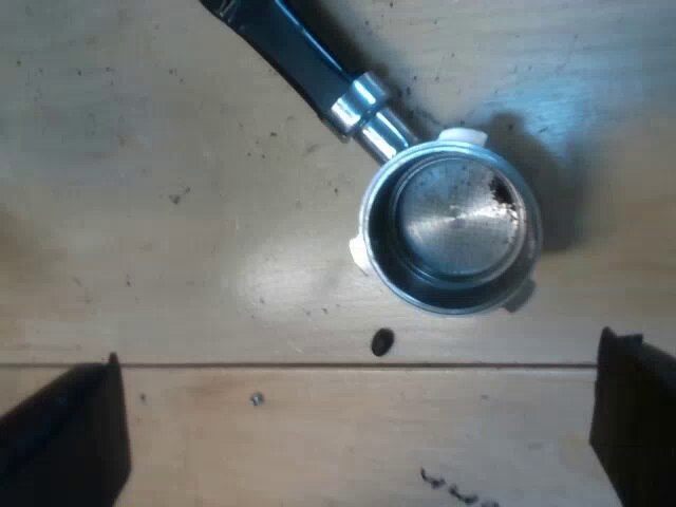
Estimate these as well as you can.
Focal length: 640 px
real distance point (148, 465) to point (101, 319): 3.3 inches
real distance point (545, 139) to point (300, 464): 7.2 inches
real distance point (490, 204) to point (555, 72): 2.0 inches
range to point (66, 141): 12.5 inches
